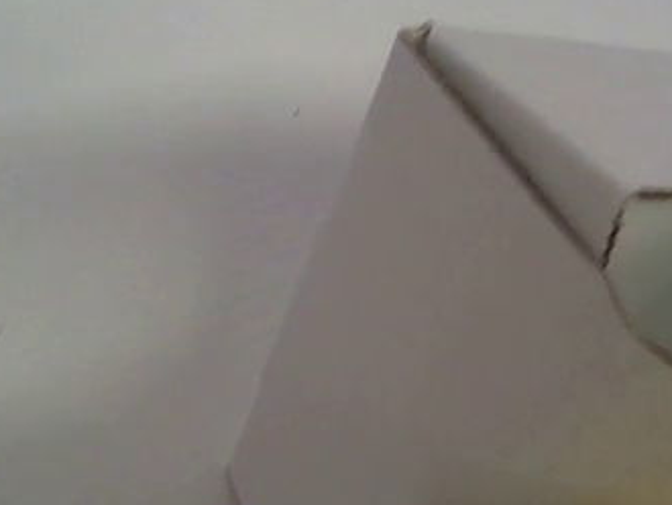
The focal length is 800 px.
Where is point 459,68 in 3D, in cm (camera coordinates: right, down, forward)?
(1.3, -1.9, 8.1)

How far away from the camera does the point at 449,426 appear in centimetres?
9.1

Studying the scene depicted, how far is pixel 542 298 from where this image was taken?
3.02 inches

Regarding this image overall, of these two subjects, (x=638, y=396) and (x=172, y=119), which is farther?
(x=172, y=119)

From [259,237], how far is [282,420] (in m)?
0.071

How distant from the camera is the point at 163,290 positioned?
172 millimetres

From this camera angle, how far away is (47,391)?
0.151m

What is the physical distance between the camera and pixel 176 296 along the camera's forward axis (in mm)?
172

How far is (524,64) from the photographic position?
0.084 m

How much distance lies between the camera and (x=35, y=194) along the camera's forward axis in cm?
17.2

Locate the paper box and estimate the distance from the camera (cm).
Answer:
(485, 406), 8.5 cm

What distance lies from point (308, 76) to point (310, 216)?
4.7cm

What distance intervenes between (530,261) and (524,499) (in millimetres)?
28

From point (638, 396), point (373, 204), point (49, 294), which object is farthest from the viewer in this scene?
point (49, 294)

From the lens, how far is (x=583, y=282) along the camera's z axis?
73 mm

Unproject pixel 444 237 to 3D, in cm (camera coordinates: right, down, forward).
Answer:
(1.2, -0.2, 8.5)

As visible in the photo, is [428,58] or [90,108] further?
[90,108]

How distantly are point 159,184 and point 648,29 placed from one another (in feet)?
0.714
